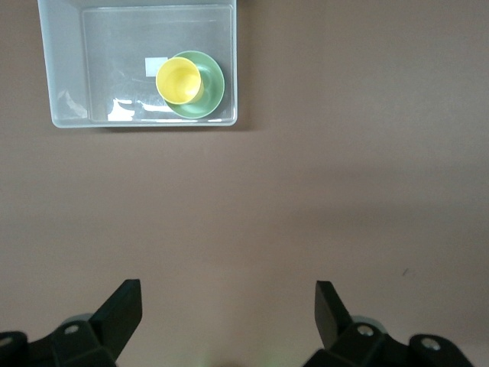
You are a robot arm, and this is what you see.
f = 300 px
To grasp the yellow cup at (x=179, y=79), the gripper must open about 7.6 cm.
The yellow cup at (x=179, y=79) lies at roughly 51.3 cm from the camera.
